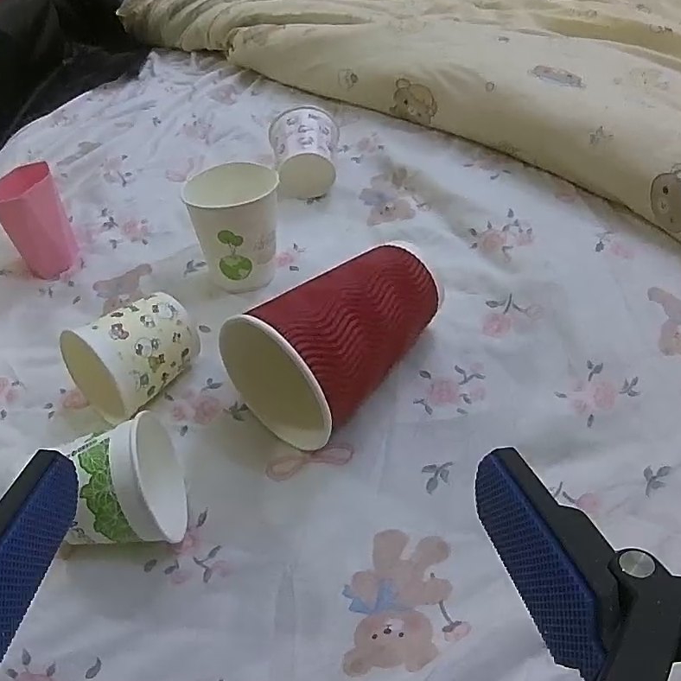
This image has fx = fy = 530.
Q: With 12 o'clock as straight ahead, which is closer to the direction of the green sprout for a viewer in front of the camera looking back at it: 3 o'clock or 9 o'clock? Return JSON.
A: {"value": "3 o'clock"}
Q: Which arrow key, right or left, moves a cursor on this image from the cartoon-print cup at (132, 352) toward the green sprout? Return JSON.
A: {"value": "right"}
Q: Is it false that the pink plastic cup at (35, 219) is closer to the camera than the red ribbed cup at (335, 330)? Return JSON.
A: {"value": "yes"}
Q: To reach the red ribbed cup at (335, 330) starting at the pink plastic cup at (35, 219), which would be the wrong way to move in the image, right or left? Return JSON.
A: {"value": "left"}
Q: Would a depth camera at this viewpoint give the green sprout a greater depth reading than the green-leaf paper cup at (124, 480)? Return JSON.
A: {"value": "yes"}
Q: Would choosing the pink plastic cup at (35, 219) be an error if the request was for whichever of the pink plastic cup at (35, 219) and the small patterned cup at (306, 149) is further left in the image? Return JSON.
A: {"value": "no"}
